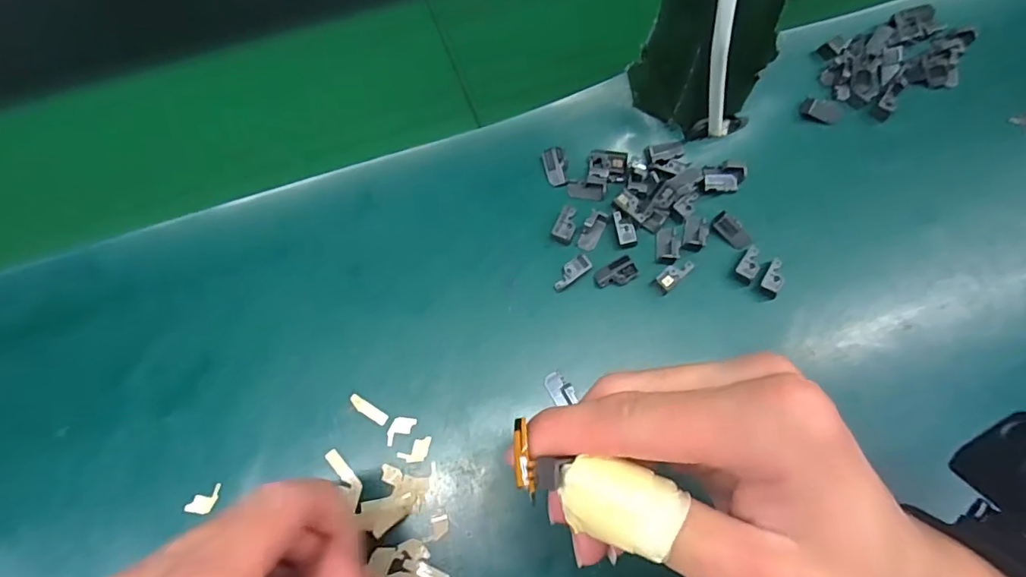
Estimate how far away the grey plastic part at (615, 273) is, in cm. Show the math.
Opposite edges: (597, 286), (634, 264)
Actual size ≈ 2.4 cm
Apparent size = √((634 − 597)² + (286 − 264)²) = 43 px
Focal length ≈ 520 px
Depth = focal length × actual size ÷ apparent size = 520 × 2.4 ÷ 43 = 29.0 cm
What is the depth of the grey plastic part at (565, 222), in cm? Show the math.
Opposite edges: (574, 207), (558, 242)
Actual size ≈ 2.1 cm
Apparent size = √((574 − 558)² + (242 − 207)²) = 38 px
Depth = focal length × actual size ÷ apparent size = 520 × 2.1 ÷ 38 = 28.7 cm
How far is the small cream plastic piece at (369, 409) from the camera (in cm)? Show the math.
Opposite edges: (349, 397), (386, 422)
Actual size ≈ 2.2 cm
Apparent size = √((386 − 349)² + (422 − 397)²) = 45 px
Depth = focal length × actual size ÷ apparent size = 520 × 2.2 ÷ 45 = 25.4 cm
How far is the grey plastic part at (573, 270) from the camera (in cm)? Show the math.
Opposite edges: (554, 287), (589, 259)
Actual size ≈ 2.5 cm
Apparent size = √((589 − 554)² + (287 − 259)²) = 45 px
Depth = focal length × actual size ÷ apparent size = 520 × 2.5 ÷ 45 = 28.9 cm
